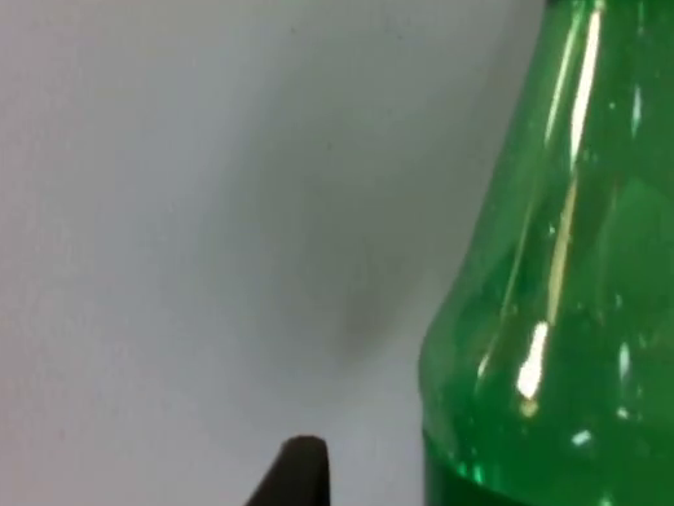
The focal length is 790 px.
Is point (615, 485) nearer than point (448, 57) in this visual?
Yes

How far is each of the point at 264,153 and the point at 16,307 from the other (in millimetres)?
58

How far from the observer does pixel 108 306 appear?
0.513 ft

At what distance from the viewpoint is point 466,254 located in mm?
148

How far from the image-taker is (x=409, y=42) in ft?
0.467

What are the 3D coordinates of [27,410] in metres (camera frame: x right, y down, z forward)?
(-0.062, 0.032, 0.162)

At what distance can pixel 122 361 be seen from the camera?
0.519 ft

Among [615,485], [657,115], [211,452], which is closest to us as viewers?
[615,485]

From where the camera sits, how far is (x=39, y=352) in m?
0.159

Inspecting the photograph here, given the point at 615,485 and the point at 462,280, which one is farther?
the point at 462,280

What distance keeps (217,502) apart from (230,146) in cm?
7.3

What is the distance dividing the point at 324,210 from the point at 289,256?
0.45 inches

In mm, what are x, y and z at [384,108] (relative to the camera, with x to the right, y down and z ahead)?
(9, -26, 145)

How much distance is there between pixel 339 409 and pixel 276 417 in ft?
0.042

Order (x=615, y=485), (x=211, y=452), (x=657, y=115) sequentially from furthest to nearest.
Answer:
(x=211, y=452), (x=657, y=115), (x=615, y=485)

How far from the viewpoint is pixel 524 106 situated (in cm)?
14.2

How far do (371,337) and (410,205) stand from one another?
0.088 feet

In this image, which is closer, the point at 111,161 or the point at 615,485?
the point at 615,485

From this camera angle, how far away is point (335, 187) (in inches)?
5.83

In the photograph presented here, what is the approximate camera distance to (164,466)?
16.2 centimetres

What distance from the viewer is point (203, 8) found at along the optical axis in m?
0.144

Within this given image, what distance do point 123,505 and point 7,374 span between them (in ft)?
0.117

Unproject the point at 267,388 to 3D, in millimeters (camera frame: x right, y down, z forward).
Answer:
(-14, 27, 157)
